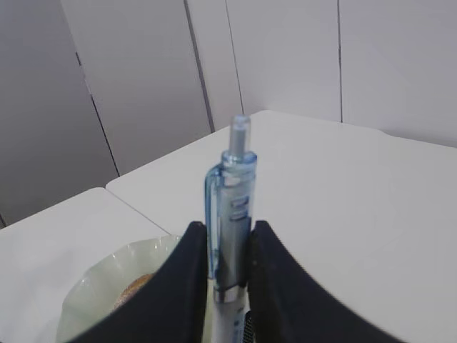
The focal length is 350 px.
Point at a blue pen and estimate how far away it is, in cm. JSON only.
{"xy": [229, 182], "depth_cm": 10.2}
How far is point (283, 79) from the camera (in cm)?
108.8
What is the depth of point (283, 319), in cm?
6.6
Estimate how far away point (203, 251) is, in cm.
9.8
